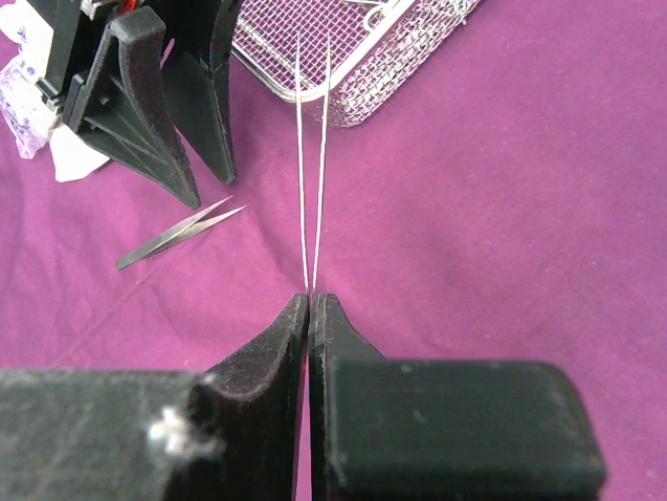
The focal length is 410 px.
point (x=212, y=84) camera distance: 23.3 cm
camera depth of point (x=590, y=147): 22.8 cm
point (x=590, y=147) distance from point (x=212, y=84): 21.5 cm
range to point (x=367, y=278): 26.0 cm
